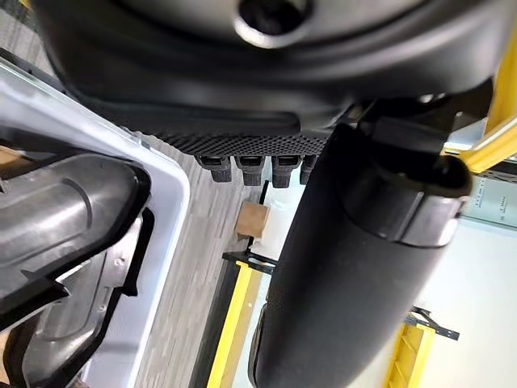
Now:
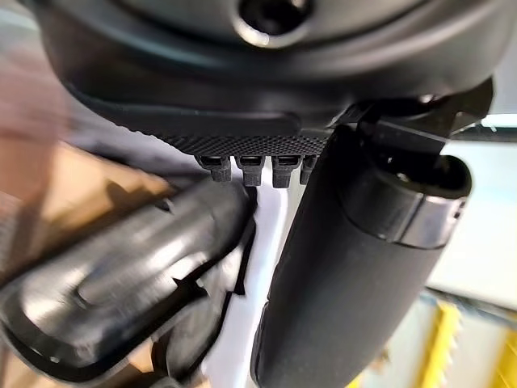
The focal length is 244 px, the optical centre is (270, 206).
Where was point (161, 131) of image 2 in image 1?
on the gripper
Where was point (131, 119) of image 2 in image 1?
on the gripper
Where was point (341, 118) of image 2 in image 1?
on the gripper
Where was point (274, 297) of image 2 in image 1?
on the gripper
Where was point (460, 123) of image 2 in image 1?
on the gripper
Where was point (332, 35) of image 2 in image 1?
on the gripper
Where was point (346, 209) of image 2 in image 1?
on the gripper
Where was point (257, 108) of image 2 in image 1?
on the gripper
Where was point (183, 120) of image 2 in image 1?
on the gripper
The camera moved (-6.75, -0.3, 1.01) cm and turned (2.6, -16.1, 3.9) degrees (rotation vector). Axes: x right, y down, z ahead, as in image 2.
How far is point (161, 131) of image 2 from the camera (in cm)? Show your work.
Match in image 1: it moves with the camera, so can't triangulate
Estimated depth ≈ 6.5 cm
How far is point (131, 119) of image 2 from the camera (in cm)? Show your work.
Match in image 1: it moves with the camera, so can't triangulate
Estimated depth ≈ 6.0 cm
